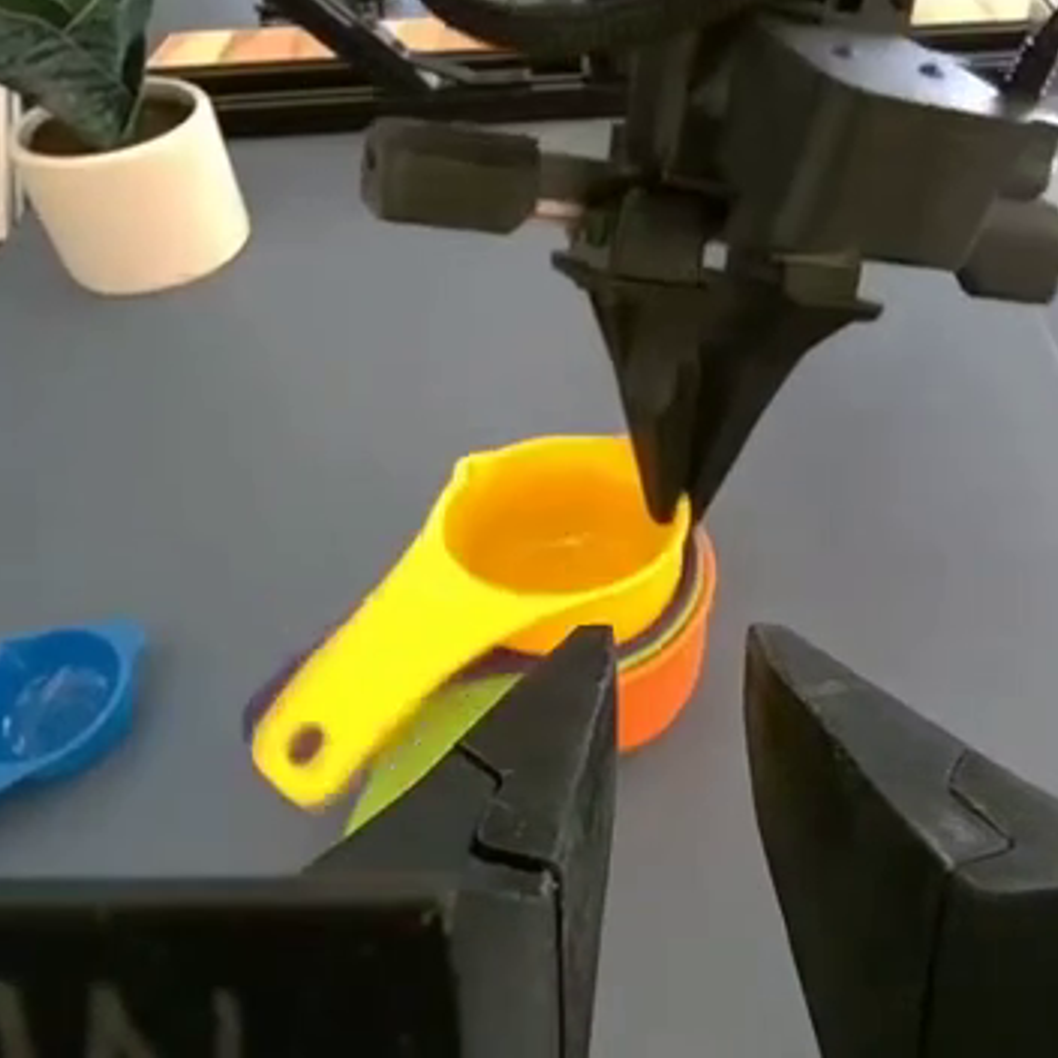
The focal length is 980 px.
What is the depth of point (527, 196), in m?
0.238
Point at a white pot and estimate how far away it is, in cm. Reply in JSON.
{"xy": [142, 205], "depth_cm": 48.7}
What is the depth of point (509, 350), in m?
0.482
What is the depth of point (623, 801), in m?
0.313
